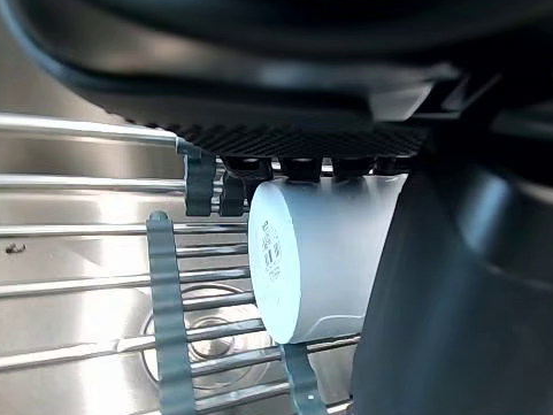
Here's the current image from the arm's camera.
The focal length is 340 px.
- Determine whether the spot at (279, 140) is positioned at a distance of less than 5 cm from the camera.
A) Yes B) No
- B)
